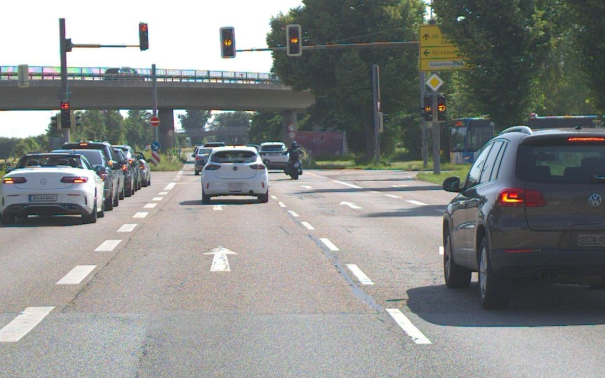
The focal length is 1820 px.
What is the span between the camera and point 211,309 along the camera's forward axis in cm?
1713

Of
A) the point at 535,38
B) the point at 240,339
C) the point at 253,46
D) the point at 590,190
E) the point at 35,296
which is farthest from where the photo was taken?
the point at 253,46

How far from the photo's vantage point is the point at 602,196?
15.3 m

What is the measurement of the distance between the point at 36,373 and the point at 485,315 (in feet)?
18.6

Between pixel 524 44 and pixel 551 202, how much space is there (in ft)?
164

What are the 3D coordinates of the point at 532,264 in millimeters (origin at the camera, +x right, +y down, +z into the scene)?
(1925, 627, 15249)

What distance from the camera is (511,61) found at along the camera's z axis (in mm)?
64640

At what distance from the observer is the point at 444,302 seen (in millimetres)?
17991

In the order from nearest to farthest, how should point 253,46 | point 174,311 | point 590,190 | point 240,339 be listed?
1. point 240,339
2. point 590,190
3. point 174,311
4. point 253,46

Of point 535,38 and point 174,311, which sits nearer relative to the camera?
point 174,311

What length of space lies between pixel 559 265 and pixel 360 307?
2748mm

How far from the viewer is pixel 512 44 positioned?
65.0m

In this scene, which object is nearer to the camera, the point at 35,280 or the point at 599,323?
the point at 599,323

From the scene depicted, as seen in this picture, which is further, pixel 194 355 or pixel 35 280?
pixel 35 280

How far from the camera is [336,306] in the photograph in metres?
17.5

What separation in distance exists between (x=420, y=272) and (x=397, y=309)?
199 inches

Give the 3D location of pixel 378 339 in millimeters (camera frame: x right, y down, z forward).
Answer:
(601, 1186, 14412)

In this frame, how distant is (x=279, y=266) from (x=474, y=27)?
140ft

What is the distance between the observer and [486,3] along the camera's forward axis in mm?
64875

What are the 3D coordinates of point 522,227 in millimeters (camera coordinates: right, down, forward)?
(1865, 326, 15485)

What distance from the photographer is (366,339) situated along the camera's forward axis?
14.4m

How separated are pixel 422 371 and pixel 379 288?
7221 millimetres

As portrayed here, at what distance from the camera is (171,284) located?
20.0 m
